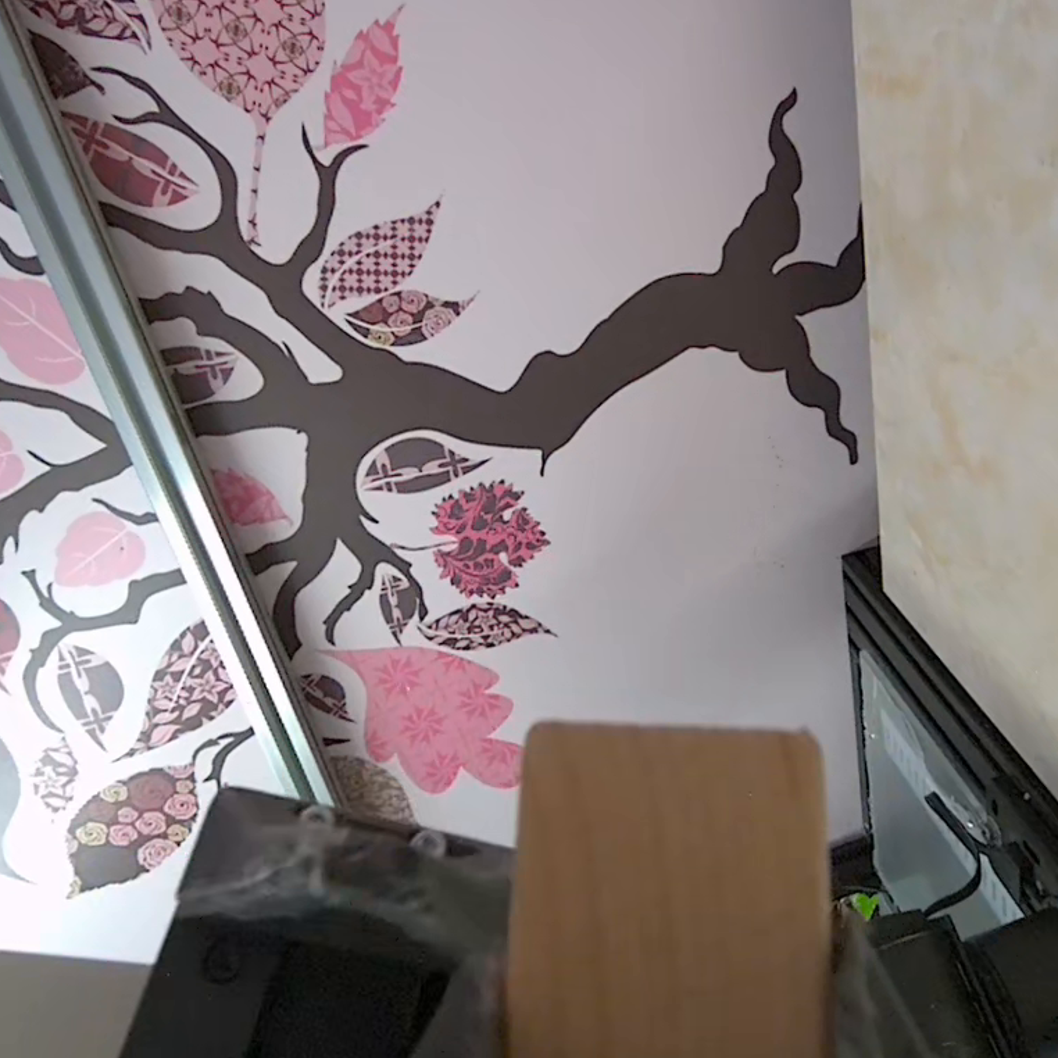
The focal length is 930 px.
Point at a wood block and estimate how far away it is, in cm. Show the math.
Location: (671, 907)
Edges: (505, 993), (830, 1006)
Size in the image = √((830 - 505)² + (1006 - 993)²) = 325 px
True size ≈ 2.9 cm
Distance from the camera = focal length · true size / size in the image = 930 · 2.9 / 325 = 8.3 cm
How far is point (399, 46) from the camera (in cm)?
53.2
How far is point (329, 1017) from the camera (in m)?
0.172
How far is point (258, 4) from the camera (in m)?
0.509
